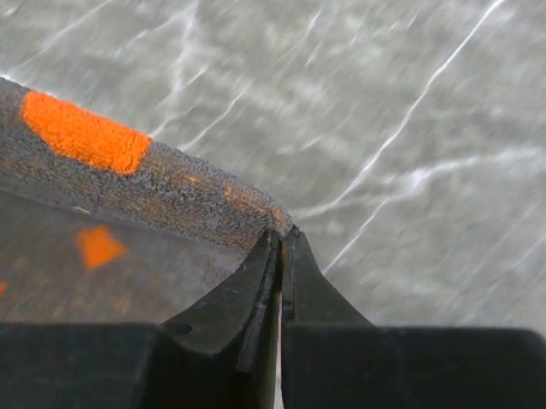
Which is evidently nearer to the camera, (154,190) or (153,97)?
(154,190)

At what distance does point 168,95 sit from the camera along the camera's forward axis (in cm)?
24.9

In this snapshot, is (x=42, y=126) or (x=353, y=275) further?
(x=353, y=275)

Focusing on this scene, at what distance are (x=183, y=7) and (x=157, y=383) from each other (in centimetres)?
24.9

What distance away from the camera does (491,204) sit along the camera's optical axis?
26.7 cm

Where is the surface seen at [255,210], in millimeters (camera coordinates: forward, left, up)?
(160, 6, -2)

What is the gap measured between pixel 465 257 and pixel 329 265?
0.08m

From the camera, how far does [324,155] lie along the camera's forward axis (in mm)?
257

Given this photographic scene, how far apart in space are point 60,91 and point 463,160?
22.2 cm

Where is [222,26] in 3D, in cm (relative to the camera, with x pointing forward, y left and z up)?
(25.4, 2.7, 9.6)

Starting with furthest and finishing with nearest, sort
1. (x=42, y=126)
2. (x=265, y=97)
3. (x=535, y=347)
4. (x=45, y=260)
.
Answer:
(x=265, y=97)
(x=45, y=260)
(x=42, y=126)
(x=535, y=347)

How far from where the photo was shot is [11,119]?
0.15 meters

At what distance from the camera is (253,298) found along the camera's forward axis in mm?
93

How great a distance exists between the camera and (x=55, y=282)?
23.2 cm

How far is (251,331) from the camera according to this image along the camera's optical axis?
77 millimetres

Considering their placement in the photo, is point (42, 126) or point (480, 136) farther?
point (480, 136)

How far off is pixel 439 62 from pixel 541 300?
0.15m

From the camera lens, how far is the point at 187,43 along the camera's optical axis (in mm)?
251

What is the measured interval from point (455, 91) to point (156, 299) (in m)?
0.20

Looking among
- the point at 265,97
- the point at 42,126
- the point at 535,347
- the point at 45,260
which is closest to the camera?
the point at 535,347

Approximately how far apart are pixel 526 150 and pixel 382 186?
0.307 ft

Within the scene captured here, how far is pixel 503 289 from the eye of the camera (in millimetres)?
266

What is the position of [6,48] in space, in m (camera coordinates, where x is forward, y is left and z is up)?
(0.241, 0.134, 0.079)
